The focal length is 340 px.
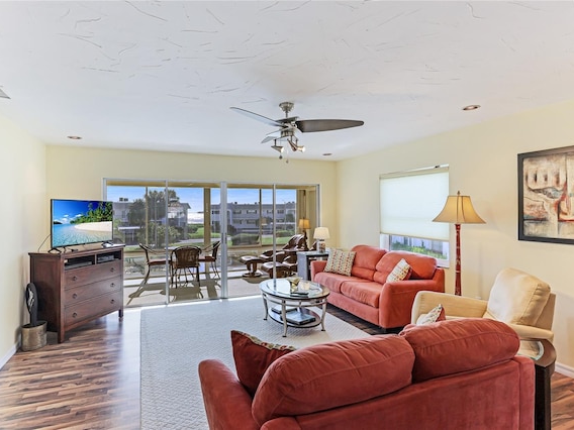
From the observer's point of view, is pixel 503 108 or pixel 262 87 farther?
pixel 503 108

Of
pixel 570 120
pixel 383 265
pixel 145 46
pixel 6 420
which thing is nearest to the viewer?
pixel 145 46

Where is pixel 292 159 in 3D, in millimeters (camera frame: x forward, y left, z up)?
(6488, -106, 1063)

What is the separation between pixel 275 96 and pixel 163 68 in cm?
96

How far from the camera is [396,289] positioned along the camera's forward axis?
157 inches

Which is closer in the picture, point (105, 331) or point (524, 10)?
point (524, 10)

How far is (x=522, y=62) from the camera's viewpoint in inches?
90.4

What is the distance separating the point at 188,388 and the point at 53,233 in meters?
2.68

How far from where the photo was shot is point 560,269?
318 centimetres

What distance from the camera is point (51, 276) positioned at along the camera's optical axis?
3.94 m

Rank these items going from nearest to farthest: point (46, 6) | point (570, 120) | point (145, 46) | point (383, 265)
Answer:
1. point (46, 6)
2. point (145, 46)
3. point (570, 120)
4. point (383, 265)

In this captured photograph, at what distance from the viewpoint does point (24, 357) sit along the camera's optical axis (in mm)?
3552

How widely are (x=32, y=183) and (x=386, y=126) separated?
4.57 m

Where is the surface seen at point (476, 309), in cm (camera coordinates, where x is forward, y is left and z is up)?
(305, -171, -86)

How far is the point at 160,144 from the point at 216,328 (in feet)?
9.10

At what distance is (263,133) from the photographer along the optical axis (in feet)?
14.2

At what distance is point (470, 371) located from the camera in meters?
1.51

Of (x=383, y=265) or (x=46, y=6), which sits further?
(x=383, y=265)

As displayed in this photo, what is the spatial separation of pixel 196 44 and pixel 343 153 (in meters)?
4.29

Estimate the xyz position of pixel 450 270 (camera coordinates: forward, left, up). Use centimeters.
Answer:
(445, -216, -73)

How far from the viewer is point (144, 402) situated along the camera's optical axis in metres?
2.67

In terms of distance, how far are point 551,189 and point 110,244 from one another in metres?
5.37

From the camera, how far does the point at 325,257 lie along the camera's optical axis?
607 cm
